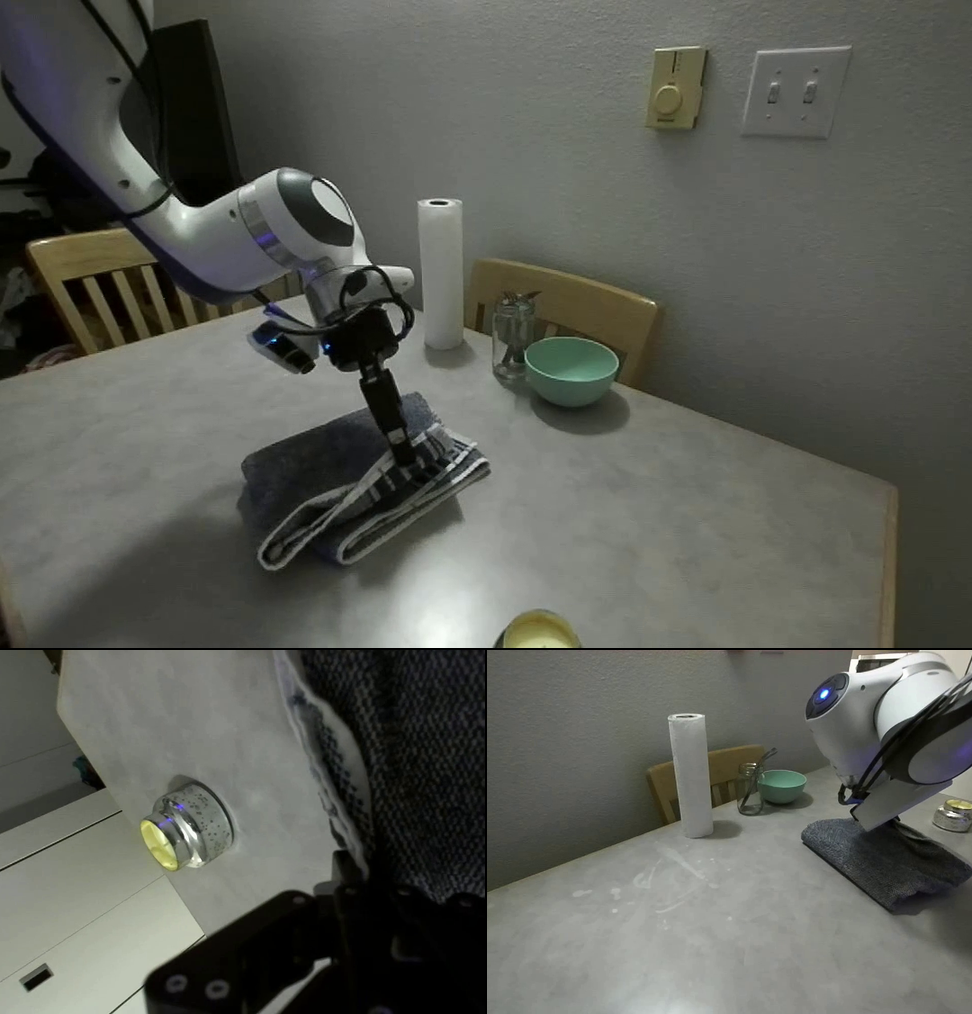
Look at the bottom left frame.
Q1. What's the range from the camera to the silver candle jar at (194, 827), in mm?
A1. Approx. 348 millimetres

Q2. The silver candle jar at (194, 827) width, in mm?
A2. Approx. 89 millimetres

